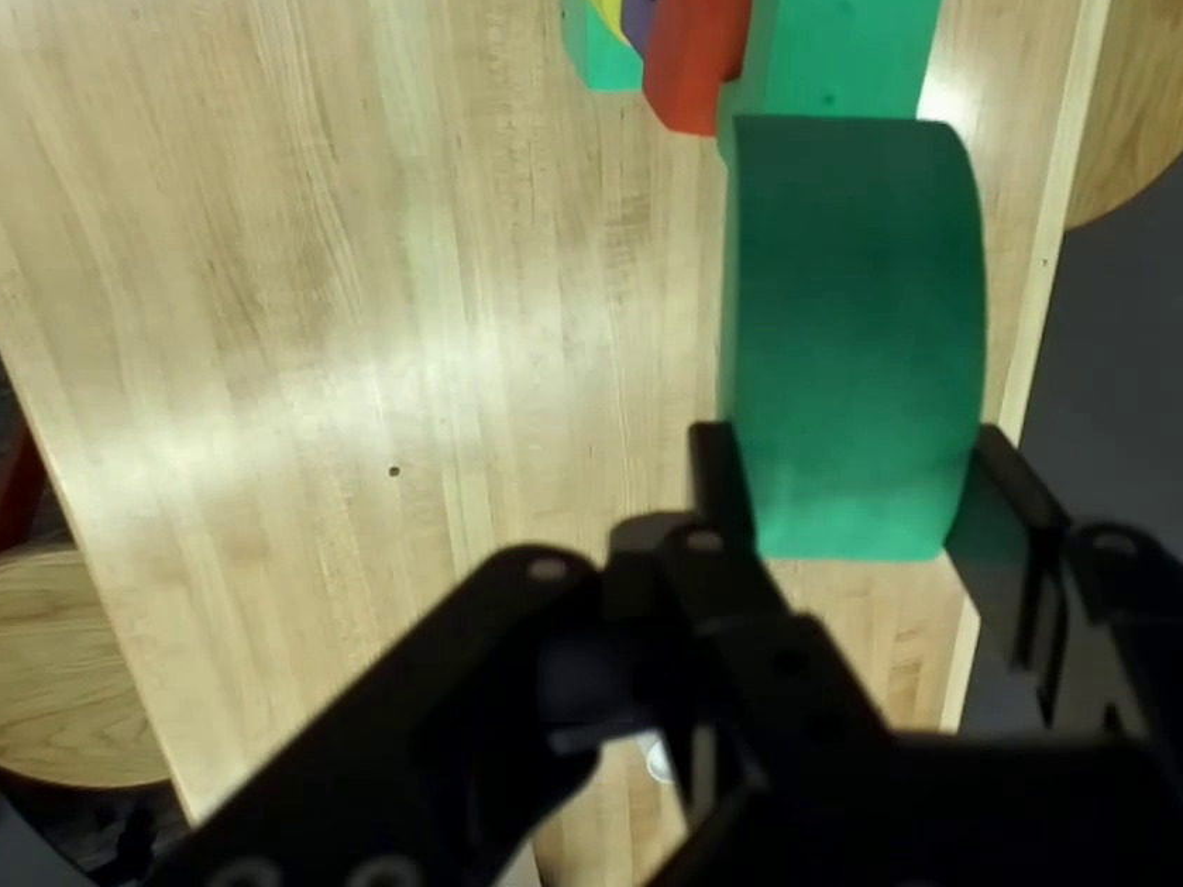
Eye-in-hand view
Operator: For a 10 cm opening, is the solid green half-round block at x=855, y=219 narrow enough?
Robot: yes
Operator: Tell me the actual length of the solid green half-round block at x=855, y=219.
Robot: 7.4 cm
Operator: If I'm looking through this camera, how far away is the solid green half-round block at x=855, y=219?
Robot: 16.2 cm
